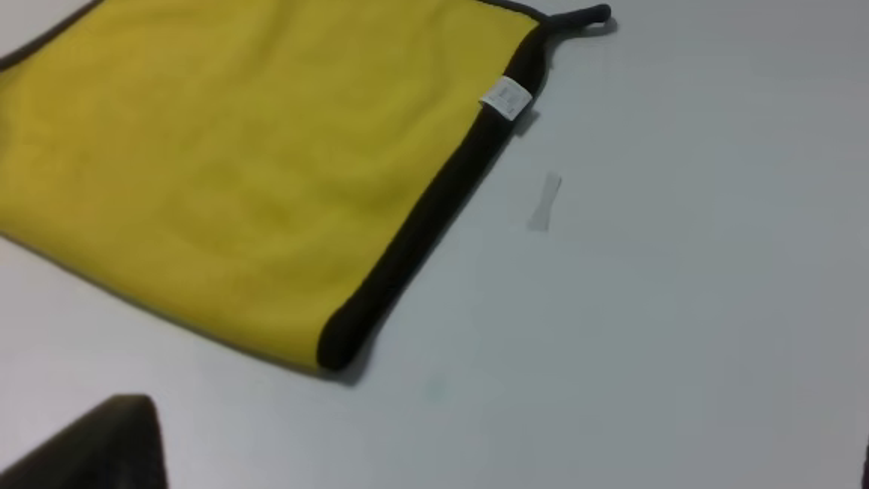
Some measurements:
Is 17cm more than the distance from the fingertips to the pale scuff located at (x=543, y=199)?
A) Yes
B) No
B
